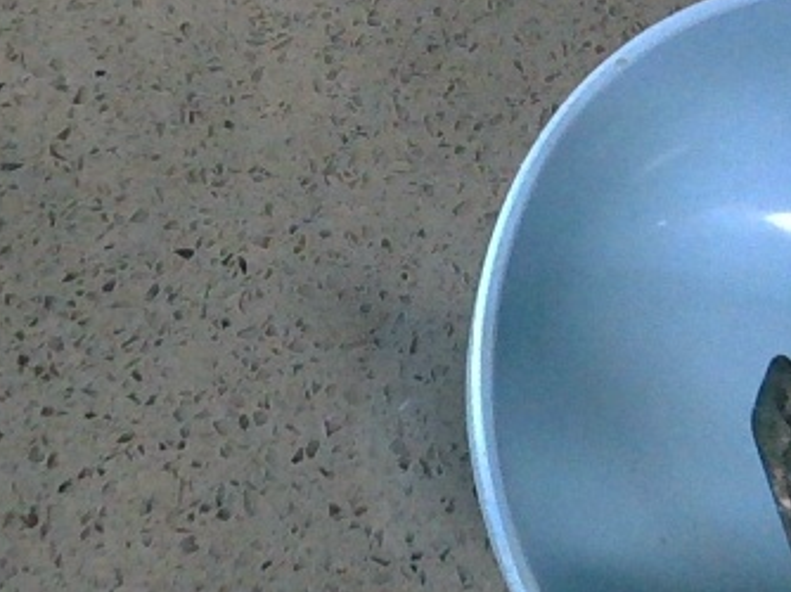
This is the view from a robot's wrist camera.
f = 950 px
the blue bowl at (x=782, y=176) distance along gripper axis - 8 cm
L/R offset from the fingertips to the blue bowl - 9 cm right
